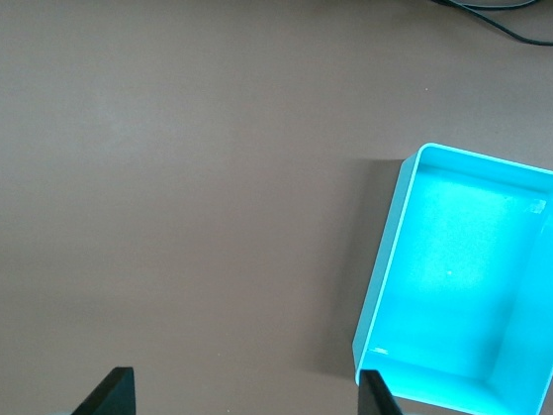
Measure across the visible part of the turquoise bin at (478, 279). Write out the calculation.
Physical size ≈ 32.0 cm
Edge pixels: (444, 406), (509, 161)
Apparent size = sqrt((509 - 444)^2 + (406 - 161)^2) = 253 px
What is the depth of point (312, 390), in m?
0.603
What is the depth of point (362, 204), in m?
0.567
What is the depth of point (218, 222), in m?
0.579
